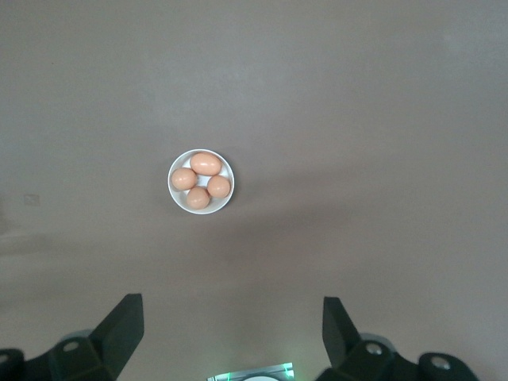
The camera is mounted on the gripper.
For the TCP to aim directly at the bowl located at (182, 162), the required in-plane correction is 121 millimeters to the left and 67 millimeters up.
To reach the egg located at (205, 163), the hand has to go left.
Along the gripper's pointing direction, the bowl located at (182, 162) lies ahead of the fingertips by 421 millimeters.
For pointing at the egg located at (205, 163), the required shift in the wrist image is up.
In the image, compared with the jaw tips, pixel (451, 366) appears lower.
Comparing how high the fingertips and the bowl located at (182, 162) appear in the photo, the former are lower.
